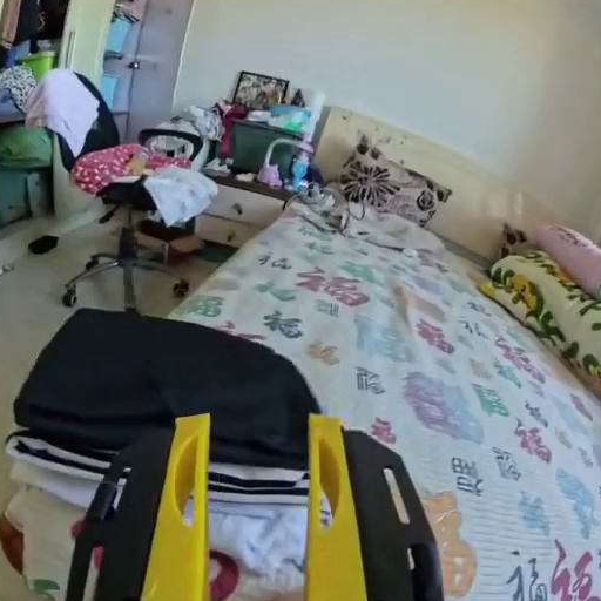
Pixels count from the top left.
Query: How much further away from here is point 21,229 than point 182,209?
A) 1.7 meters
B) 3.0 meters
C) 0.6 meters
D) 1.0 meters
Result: C
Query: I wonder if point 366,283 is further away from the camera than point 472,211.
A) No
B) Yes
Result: A
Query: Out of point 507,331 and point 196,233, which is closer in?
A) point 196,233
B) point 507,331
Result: B
